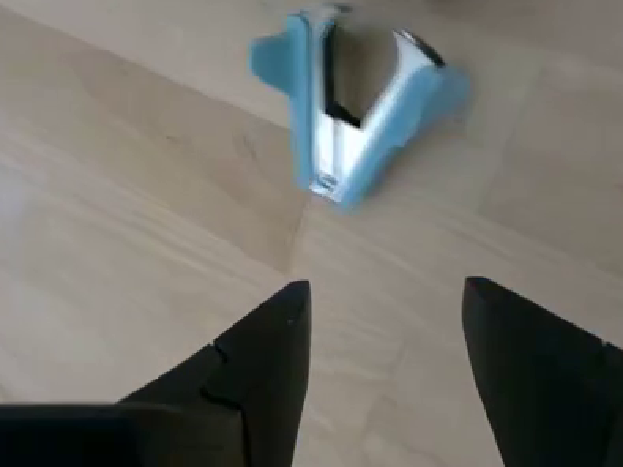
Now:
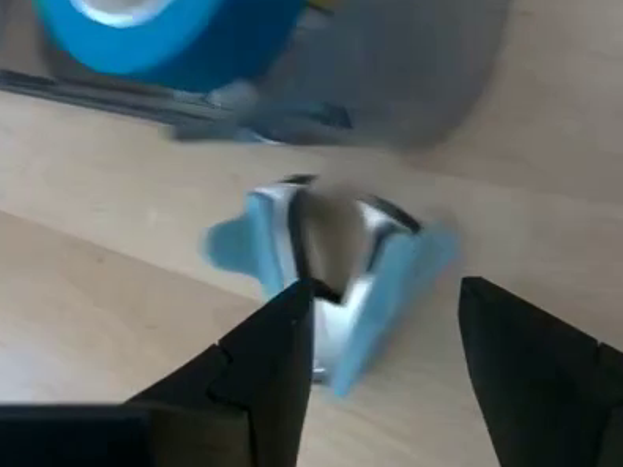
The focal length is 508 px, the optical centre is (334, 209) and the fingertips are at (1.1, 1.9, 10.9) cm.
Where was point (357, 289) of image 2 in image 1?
[376, 116]
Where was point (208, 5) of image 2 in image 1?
out of view
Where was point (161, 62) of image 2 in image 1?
out of view
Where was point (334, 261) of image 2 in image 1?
[359, 86]
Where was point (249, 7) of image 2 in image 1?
out of view
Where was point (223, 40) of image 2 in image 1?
out of view
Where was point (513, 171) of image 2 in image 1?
[532, 24]
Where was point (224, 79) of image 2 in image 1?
out of view
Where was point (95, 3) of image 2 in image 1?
out of view
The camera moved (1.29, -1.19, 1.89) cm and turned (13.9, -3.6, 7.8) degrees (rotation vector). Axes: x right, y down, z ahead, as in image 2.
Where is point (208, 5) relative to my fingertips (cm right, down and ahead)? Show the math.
Match in image 1: out of view, so can't triangulate
Depth by eye: about 9.9 cm
Right of the camera = (x - centre x) * depth / focal length = (208 - 334) * 9.9 / 508 = -2.5 cm
Down from the camera = (y - centre y) * depth / focal length = (5 - 209) * 9.9 / 508 = -4.0 cm
Offset = (right, down, depth) - fingertips = (-2.5, -4.0, 9.9) - (1.1, 1.9, 10.9) = (-3.6, -5.9, -1.0) cm
Between the fingers? no
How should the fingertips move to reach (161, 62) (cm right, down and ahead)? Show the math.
Match in image 1: out of view, so can't triangulate
Depth by eye: about 10.6 cm
Right of the camera = (x - centre x) * depth / focal length = (161 - 334) * 10.6 / 508 = -3.6 cm
Down from the camera = (y - centre y) * depth / focal length = (62 - 209) * 10.6 / 508 = -3.1 cm
Offset = (right, down, depth) - fingertips = (-3.6, -3.1, 10.6) - (1.1, 1.9, 10.9) = (-4.7, -5.0, -0.3) cm
Between the fingers? no
